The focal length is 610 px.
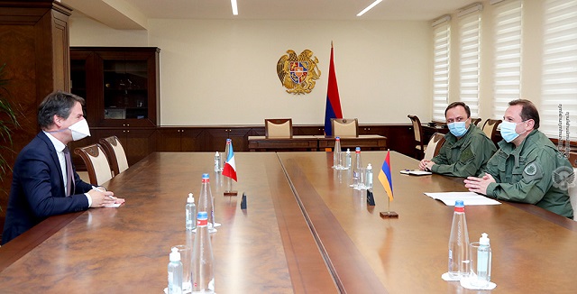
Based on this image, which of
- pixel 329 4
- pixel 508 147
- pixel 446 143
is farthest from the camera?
pixel 329 4

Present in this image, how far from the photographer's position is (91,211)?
288 cm

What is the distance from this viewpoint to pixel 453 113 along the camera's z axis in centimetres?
441

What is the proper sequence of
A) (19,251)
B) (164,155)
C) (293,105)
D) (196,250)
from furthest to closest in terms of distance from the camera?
(293,105), (164,155), (19,251), (196,250)

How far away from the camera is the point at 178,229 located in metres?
2.50

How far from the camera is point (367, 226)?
2.56 meters

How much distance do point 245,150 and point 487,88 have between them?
150 inches

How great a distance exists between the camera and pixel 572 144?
624cm

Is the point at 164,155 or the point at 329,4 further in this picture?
the point at 329,4

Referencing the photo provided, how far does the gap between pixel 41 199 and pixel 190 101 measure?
25.1 feet

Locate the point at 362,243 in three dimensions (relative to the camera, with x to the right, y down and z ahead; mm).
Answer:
(275, 358, 2271)

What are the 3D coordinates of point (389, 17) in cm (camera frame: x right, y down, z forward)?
(166, -212, 1007)

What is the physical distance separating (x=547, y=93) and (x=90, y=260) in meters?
6.20

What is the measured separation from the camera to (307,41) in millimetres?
10406

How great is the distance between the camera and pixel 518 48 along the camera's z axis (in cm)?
762

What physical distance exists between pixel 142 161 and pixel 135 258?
9.90ft

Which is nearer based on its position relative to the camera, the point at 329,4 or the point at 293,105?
the point at 329,4

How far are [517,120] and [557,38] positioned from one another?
3.93 metres

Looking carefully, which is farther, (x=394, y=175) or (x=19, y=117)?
(x=19, y=117)

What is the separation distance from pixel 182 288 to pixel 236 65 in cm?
892

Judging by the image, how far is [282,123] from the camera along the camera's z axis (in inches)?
323

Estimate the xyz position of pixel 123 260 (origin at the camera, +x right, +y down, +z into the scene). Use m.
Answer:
(-0.54, 0.37, 2.01)

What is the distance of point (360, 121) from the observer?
34.8ft
